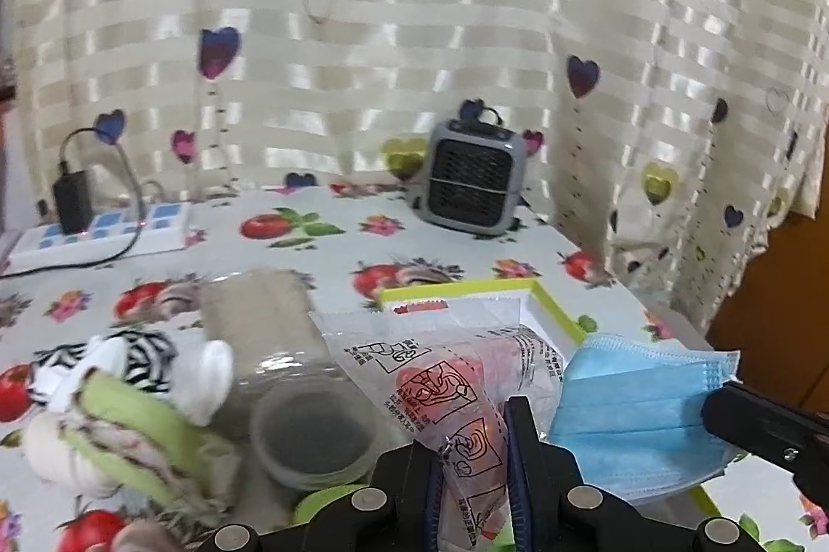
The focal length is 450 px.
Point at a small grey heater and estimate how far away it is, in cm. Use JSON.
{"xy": [472, 171], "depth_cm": 51.0}
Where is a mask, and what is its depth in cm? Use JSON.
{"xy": [638, 439], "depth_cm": 16.5}
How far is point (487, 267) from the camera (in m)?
0.496
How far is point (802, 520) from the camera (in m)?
0.256
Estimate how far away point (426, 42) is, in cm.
52.6
